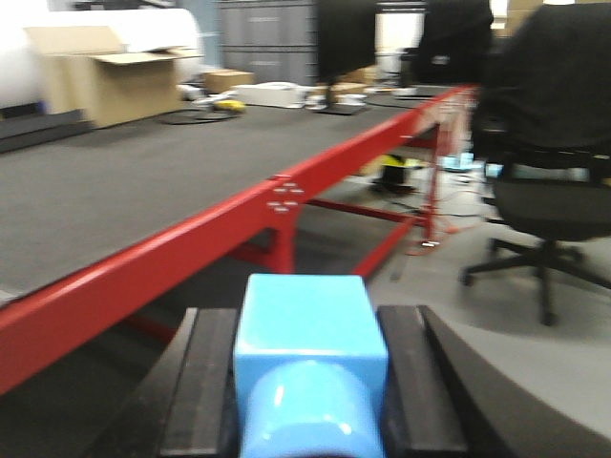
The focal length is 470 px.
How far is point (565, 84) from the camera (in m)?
1.892
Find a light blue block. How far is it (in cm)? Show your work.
Pixel: (310, 355)
Edges: (234, 365), (386, 365)
Size in pixels = 386 - 234 = 152 px
Physical size ≈ 2.9 cm
Distance from the camera = focal length × physical size / size in pixels = 470 × 2.9 / 152 = 9.0 cm
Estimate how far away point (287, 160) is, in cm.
131.4
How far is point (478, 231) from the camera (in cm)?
261.6
